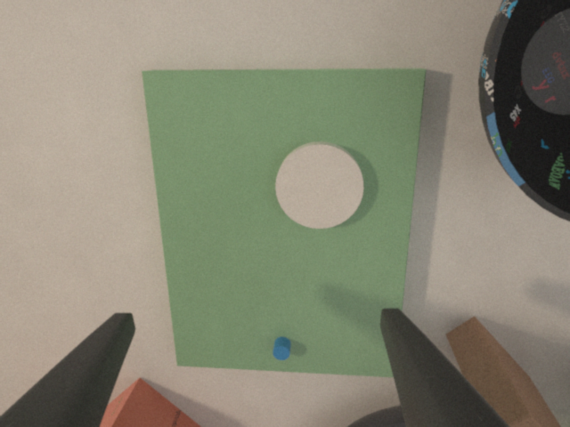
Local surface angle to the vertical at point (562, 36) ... 90°
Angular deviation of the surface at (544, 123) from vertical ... 44°
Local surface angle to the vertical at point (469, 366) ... 0°
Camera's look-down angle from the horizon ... 69°
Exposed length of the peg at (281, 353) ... 0.8 cm
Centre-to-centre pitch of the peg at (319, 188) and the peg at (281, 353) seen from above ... 8.5 cm
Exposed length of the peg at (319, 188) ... 0.6 cm
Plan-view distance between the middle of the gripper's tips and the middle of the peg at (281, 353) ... 5.3 cm
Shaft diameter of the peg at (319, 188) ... 3.6 cm
